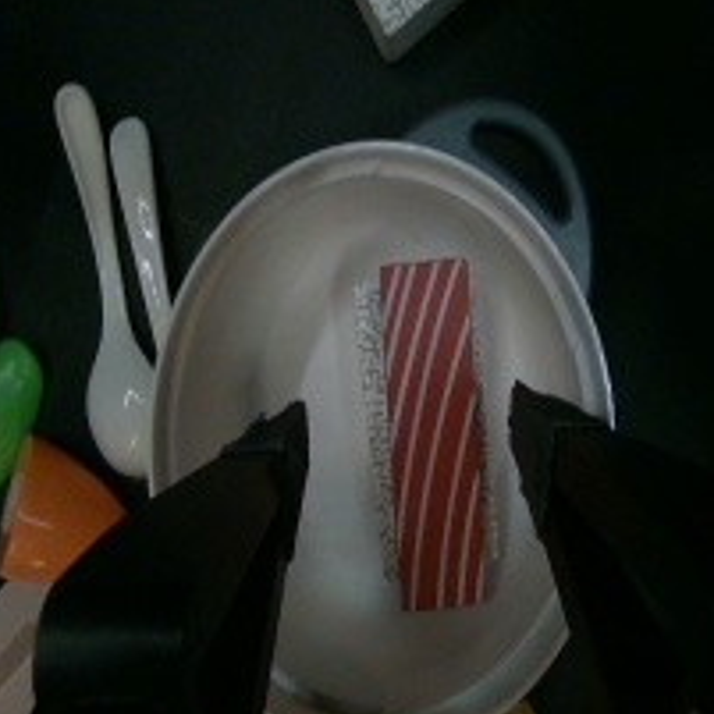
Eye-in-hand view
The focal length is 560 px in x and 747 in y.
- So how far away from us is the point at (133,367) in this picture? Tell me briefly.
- The camera depth at the point at (133,367) is 199 mm.
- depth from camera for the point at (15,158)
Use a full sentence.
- The picture puts the point at (15,158) at a depth of 210 mm.
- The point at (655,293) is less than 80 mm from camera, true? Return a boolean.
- false
